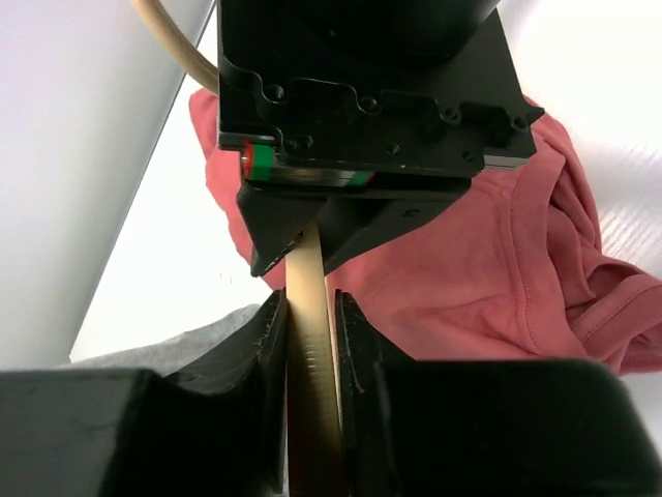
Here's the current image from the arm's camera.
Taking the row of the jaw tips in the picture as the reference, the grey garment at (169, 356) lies below it.
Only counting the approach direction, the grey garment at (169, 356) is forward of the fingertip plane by 7.5 centimeters.
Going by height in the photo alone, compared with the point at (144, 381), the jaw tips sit higher.
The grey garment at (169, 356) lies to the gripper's left.
